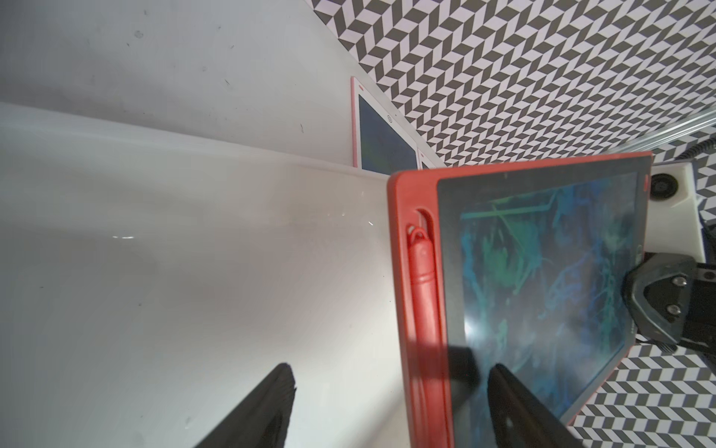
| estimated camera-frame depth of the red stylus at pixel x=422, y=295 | 7.7 centimeters |
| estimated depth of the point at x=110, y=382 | 12.8 centimeters |
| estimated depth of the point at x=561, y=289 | 13.0 centimeters |
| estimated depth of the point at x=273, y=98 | 28.0 centimeters |
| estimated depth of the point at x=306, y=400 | 21.5 centimeters |
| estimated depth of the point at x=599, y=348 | 16.1 centimeters |
